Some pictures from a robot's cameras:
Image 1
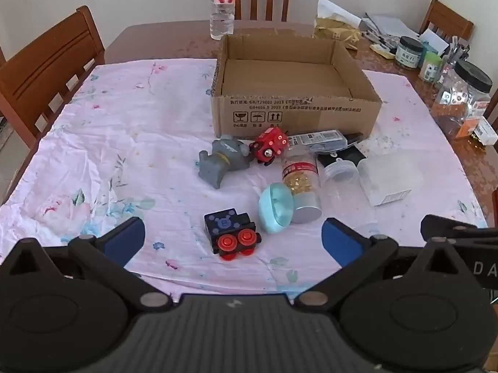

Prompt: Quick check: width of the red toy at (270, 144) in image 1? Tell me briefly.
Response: The red toy at (270, 144) in image 1: about 5 cm.

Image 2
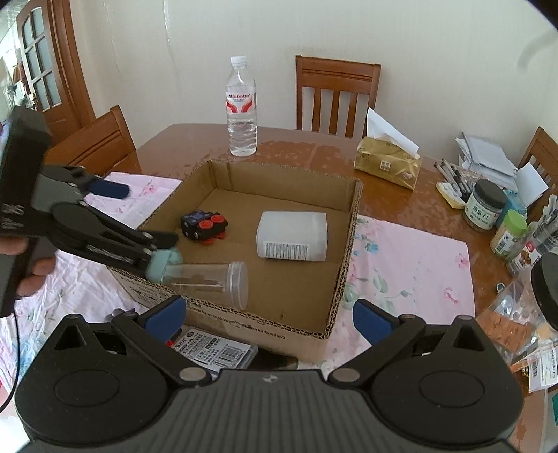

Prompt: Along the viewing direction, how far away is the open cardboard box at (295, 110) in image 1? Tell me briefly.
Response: 37 cm.

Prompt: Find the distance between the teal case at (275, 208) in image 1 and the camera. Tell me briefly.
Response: The teal case at (275, 208) in image 1 sits about 29 cm away.

